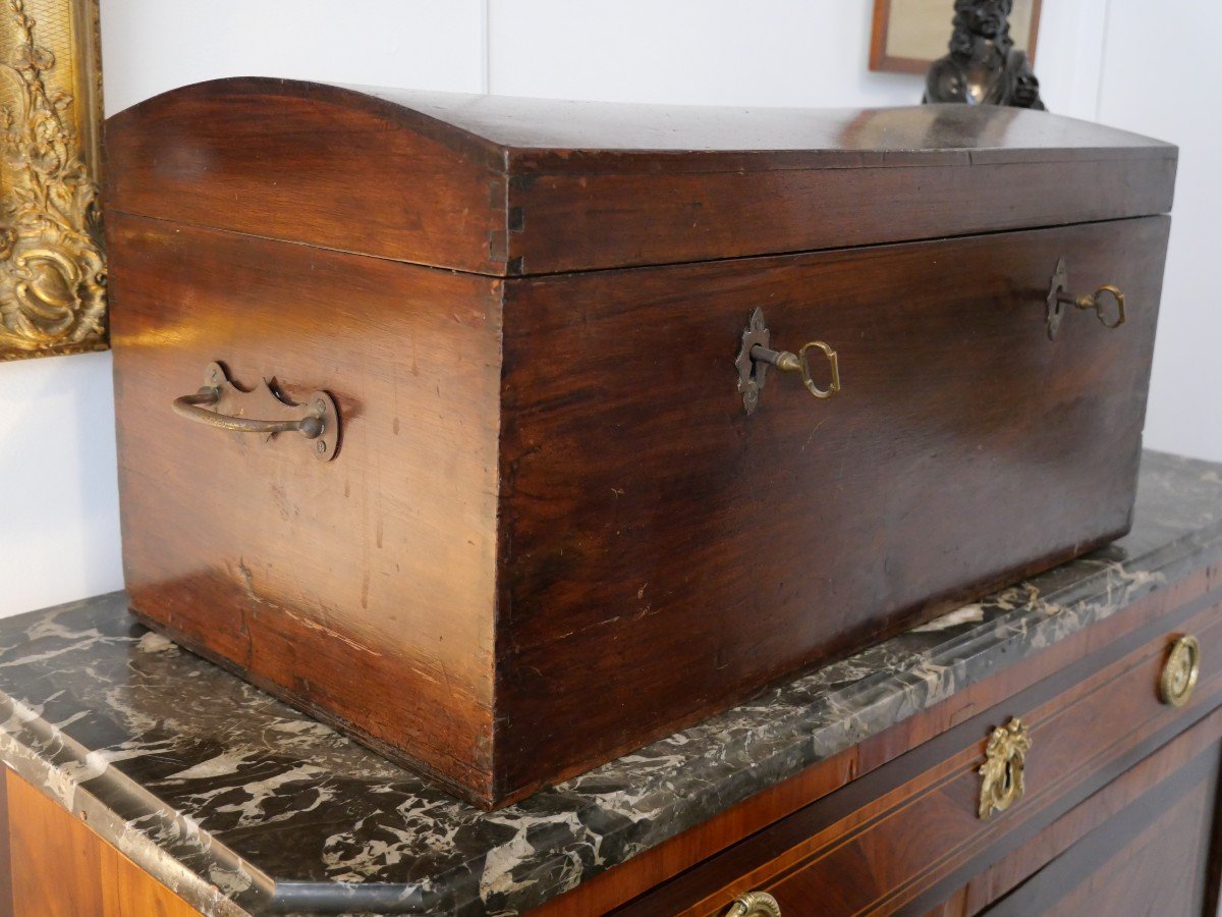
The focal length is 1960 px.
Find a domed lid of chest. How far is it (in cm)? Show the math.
Position in the image: (605, 173)
Edges: (114, 166), (1169, 181)
Size in the image = sqrt((1169 - 114)^2 + (181 - 166)^2) = 1055 px
Actual size: about 65.9 cm
Distance from the camera = focal length * actual size / size in the image = 1960 * 65.9 / 1055 = 122.4 cm
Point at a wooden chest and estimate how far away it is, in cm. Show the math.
Position in the image: (606, 395)
Edges: (122, 439), (1149, 343)
Size in the image = sqrt((1149 - 122)^2 + (439 - 343)^2) = 1031 px
Actual size: about 65.8 cm
Distance from the camera = focal length * actual size / size in the image = 1960 * 65.8 / 1031 = 125.1 cm
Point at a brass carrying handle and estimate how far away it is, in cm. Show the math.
Position in the image: (258, 403)
Edges: (176, 397), (338, 429)
Size in the image = sqrt((338 - 176)^2 + (429 - 397)^2) = 165 px
Actual size: about 10.5 cm
Distance from the camera = focal length * actual size / size in the image = 1960 * 10.5 / 165 = 124.7 cm
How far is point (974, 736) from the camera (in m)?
1.48
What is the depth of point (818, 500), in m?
1.33
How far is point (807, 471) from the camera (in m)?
1.32
